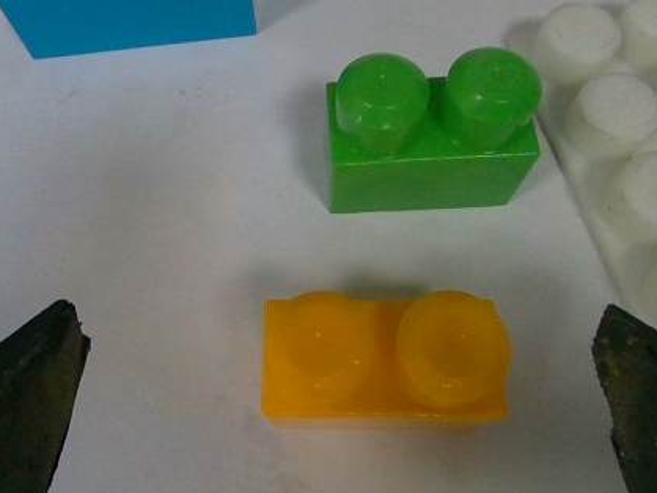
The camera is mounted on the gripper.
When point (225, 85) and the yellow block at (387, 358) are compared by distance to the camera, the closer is the yellow block at (387, 358).
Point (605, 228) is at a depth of twenty-two centimetres.
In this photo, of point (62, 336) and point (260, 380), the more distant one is point (260, 380).
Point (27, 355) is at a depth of eight centimetres.
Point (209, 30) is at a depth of twenty-five centimetres.
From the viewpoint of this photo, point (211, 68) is twenty-five centimetres away.
